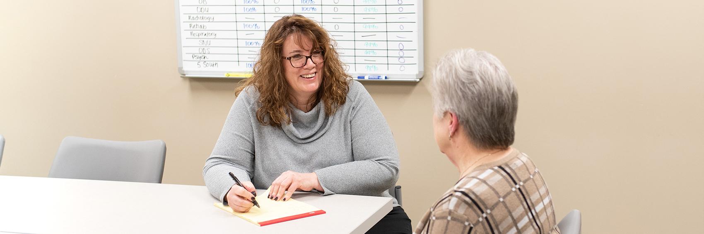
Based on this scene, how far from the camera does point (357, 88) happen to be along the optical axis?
2.27 meters

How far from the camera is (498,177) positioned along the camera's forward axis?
1175 millimetres

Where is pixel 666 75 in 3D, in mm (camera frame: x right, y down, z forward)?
(1371, -182, 2652)

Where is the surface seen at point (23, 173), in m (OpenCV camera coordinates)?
(-1.99, 0.34, 3.69)

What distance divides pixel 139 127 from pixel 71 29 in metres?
0.67

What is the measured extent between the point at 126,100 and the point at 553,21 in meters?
2.32

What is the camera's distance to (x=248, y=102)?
7.19 feet

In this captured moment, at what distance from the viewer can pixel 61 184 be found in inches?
83.5

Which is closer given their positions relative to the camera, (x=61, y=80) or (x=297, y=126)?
(x=297, y=126)

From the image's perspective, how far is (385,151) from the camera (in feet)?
6.97

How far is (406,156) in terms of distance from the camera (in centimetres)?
310

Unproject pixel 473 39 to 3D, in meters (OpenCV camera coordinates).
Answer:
(0.57, -0.36, 2.86)

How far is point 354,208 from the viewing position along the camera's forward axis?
5.75 feet

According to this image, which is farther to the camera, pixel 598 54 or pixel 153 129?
pixel 153 129

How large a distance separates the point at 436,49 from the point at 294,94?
94cm

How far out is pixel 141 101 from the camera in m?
3.43

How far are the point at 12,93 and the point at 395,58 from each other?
2.34 meters

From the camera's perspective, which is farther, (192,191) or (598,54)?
(598,54)

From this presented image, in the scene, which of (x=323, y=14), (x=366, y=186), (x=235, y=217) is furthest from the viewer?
(x=323, y=14)

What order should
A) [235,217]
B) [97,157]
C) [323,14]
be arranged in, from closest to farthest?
1. [235,217]
2. [97,157]
3. [323,14]

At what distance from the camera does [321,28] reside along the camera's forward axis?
2205mm

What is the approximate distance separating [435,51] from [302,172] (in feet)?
3.56

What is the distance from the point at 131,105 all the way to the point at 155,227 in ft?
6.52
